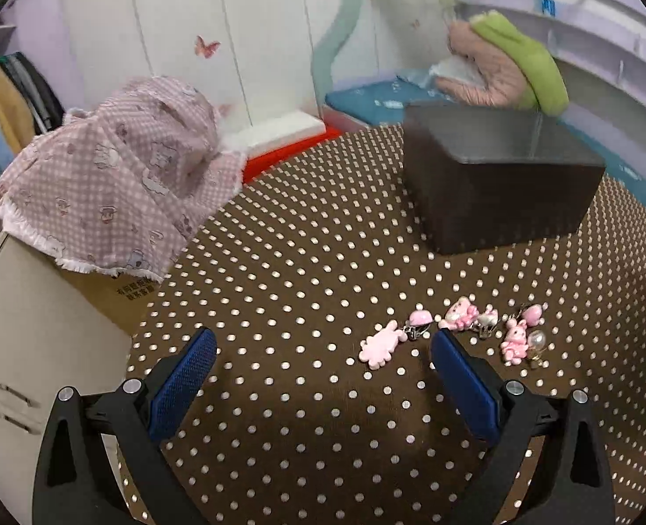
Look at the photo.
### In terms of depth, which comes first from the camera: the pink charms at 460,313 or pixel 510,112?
The pink charms at 460,313

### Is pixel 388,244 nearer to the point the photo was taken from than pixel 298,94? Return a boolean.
True

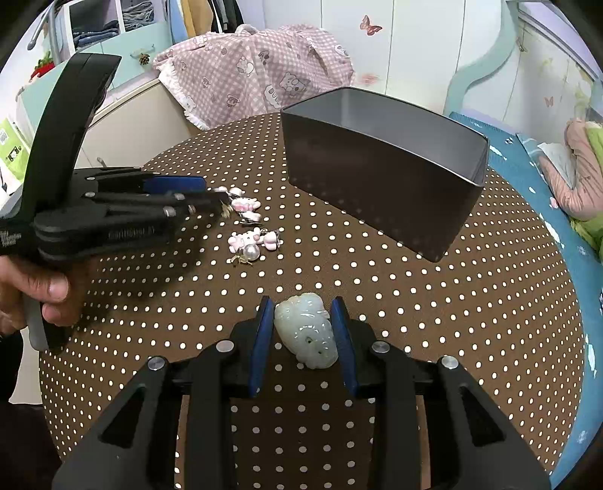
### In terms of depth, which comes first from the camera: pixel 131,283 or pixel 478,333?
Pixel 478,333

